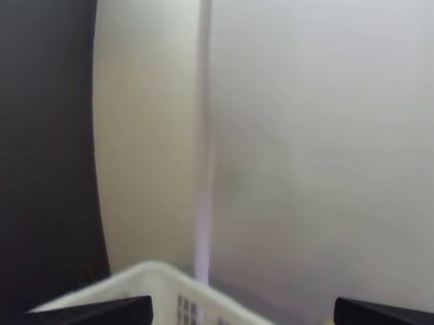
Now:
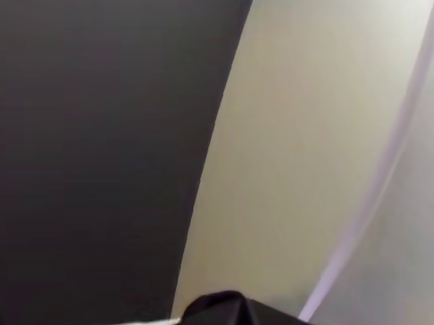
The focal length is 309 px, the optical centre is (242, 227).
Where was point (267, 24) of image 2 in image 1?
[109, 63]
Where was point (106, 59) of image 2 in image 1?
[4, 130]
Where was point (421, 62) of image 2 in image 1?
[205, 52]
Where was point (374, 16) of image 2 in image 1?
[170, 32]
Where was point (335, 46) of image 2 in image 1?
[152, 64]
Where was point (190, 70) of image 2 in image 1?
[66, 117]
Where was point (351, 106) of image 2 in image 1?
[172, 102]
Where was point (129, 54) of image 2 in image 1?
[19, 121]
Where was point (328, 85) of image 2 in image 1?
[155, 93]
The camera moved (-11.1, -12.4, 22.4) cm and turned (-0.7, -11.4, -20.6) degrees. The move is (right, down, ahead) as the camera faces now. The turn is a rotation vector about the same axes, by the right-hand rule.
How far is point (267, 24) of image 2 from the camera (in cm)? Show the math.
Match in image 1: (109, 63)
Lens distortion: too large to triangulate
Estimated depth ≈ 65.6 cm
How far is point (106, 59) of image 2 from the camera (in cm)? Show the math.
Match in image 1: (4, 130)
Lens distortion: too large to triangulate
Estimated depth ≈ 61.8 cm
